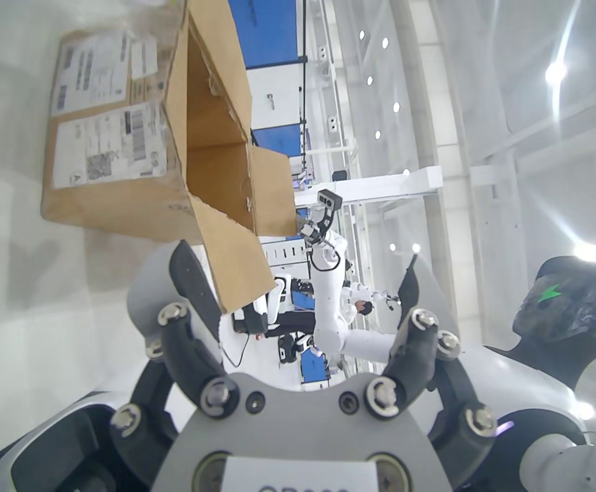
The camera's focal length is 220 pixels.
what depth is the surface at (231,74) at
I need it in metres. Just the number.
0.390
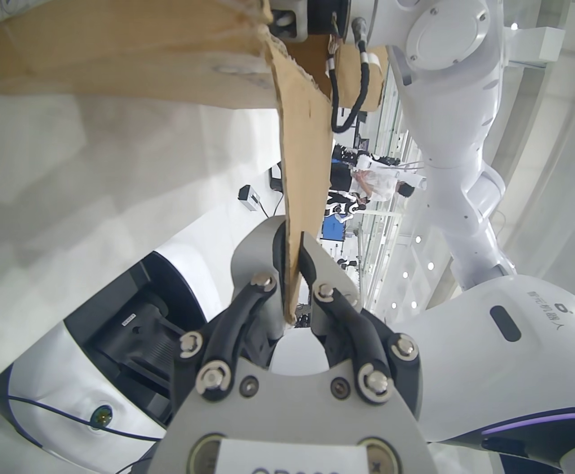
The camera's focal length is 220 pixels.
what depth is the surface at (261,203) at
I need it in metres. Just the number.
2.335
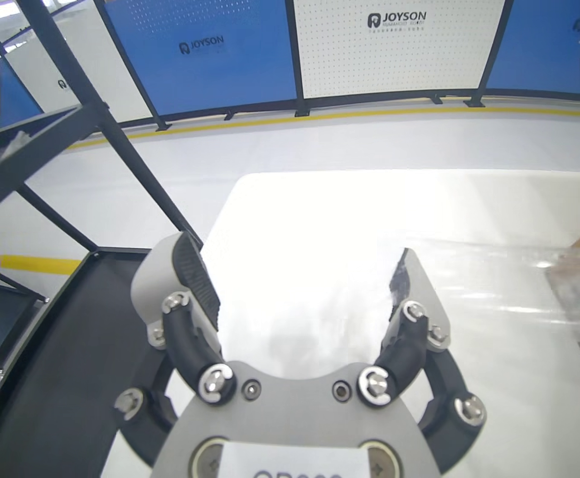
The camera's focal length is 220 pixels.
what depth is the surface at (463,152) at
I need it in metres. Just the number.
1.351
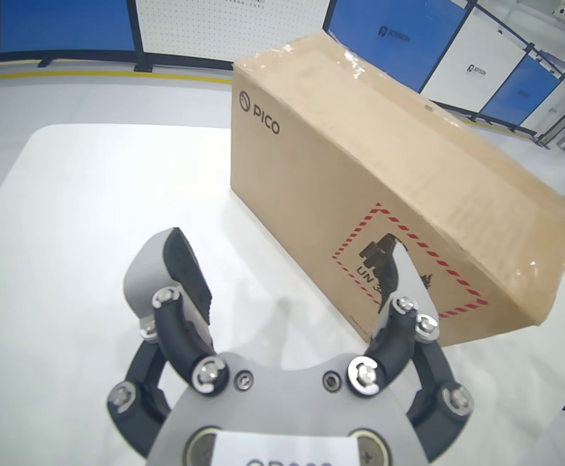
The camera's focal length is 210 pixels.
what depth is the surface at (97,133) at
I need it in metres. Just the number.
0.322
